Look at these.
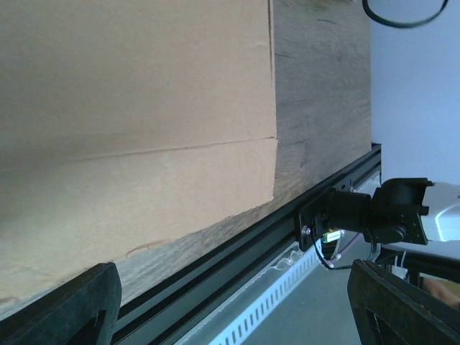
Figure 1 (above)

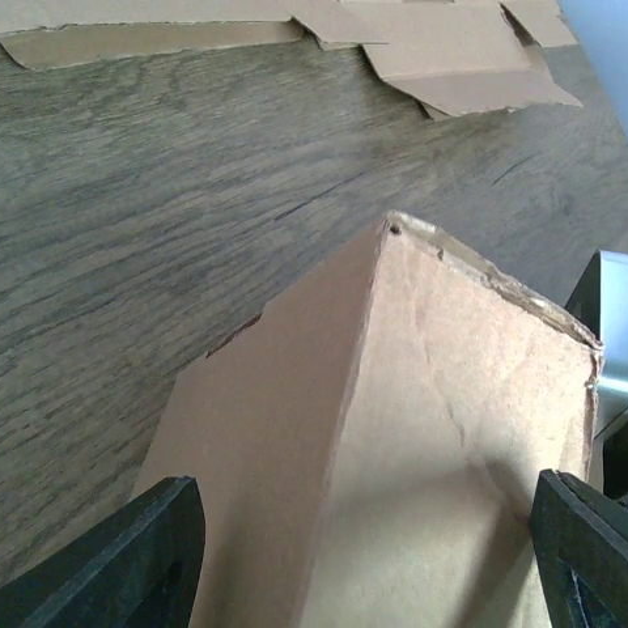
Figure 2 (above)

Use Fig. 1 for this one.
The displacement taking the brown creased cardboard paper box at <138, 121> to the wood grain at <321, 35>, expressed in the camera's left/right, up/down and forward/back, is 19.1 centimeters to the right, 18.7 centimeters up and 27.7 centimeters forward.
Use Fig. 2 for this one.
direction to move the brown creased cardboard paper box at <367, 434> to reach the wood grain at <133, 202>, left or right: left
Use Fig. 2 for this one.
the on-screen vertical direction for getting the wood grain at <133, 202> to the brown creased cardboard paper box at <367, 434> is down
